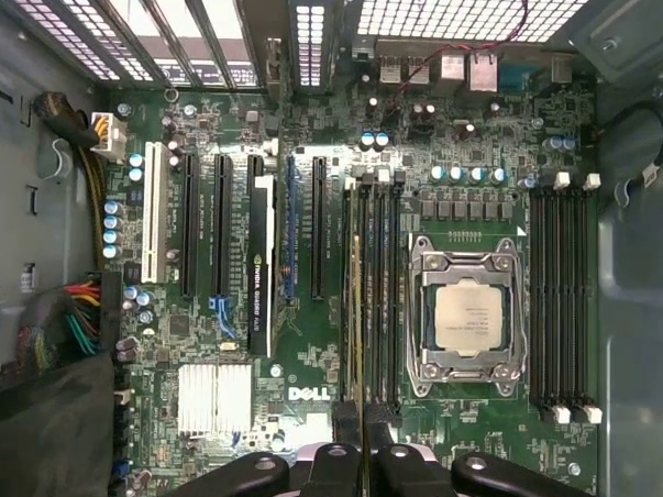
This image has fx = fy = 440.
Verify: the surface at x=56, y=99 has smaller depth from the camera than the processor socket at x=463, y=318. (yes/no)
yes
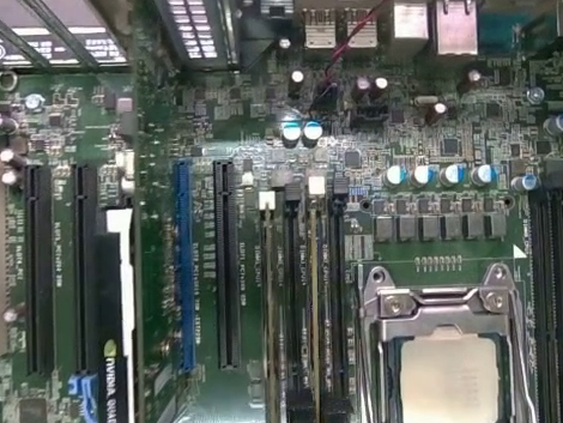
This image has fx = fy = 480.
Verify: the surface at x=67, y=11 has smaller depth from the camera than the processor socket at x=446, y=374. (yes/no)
yes
